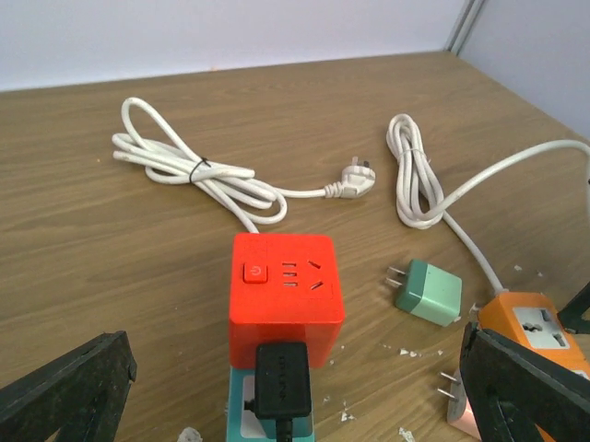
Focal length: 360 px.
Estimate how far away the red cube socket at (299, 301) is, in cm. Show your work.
Physical size ≈ 5.8 cm
Opposite edges: (230, 301), (342, 301)
Size in pixels = 342 - 230 = 112 px
Distance from the camera = focal length · physical size / size in pixels = 360 · 5.8 / 112 = 18.6 cm
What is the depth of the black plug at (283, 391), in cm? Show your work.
Physical size ≈ 2.6 cm
Opposite edges: (254, 391), (310, 391)
Size in pixels = 310 - 254 = 56 px
Distance from the camera = focal length · physical size / size in pixels = 360 · 2.6 / 56 = 16.7 cm
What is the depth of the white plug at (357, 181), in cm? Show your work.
Physical size ≈ 3.4 cm
Opposite edges: (356, 197), (360, 164)
Size in pixels = √((360 - 356)² + (197 - 164)²) = 33 px
Distance from the camera = focal length · physical size / size in pixels = 360 · 3.4 / 33 = 37.1 cm
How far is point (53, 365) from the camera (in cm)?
7.5
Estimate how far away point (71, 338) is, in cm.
24.3
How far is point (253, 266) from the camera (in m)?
0.196
